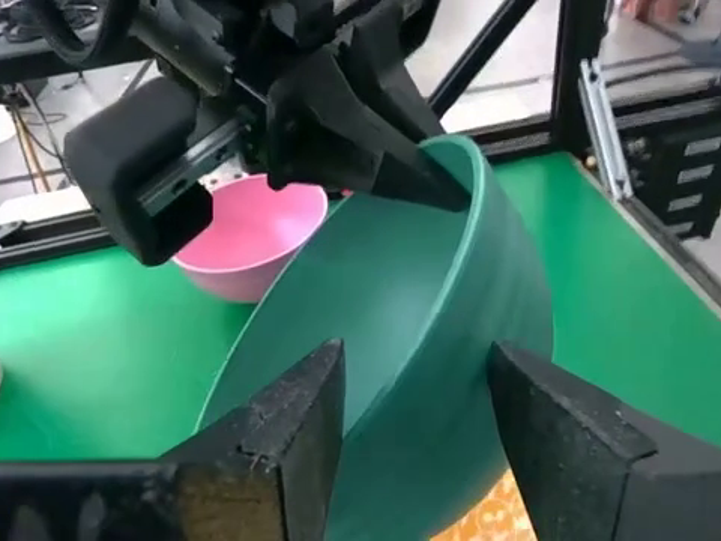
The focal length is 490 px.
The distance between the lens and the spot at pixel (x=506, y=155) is 586 mm.
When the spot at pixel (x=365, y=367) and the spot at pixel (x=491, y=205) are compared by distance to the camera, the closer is the spot at pixel (x=491, y=205).
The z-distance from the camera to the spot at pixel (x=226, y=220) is 497 mm.
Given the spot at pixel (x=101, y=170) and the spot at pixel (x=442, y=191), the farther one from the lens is the spot at pixel (x=442, y=191).
